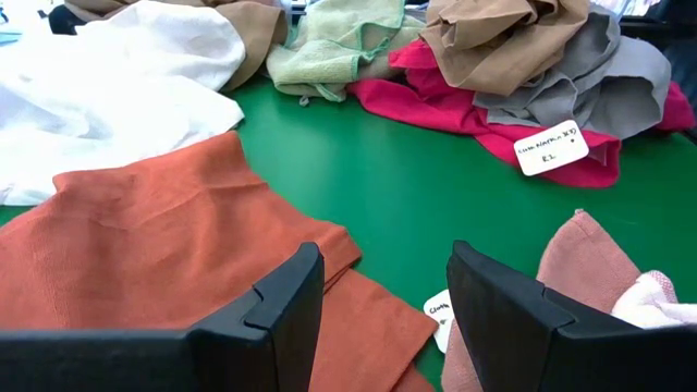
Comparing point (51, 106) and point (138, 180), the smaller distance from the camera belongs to point (138, 180).
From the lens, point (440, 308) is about 21.9 centimeters away.
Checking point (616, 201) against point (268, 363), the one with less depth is point (268, 363).
